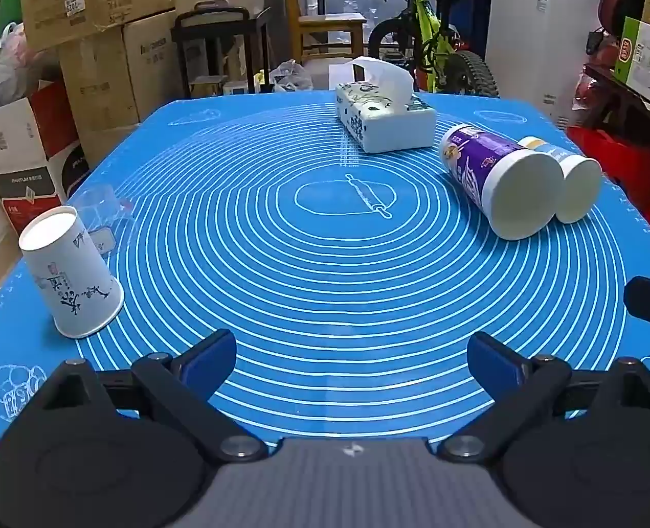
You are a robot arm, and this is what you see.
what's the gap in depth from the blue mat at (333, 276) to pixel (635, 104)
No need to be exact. about 42 centimetres
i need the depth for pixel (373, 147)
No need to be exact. about 41 centimetres
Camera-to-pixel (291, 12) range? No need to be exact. about 154 centimetres
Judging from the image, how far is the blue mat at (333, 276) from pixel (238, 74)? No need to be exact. about 135 centimetres
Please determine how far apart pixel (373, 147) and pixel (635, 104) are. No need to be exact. about 88 centimetres
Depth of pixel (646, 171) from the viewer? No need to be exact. about 75 centimetres
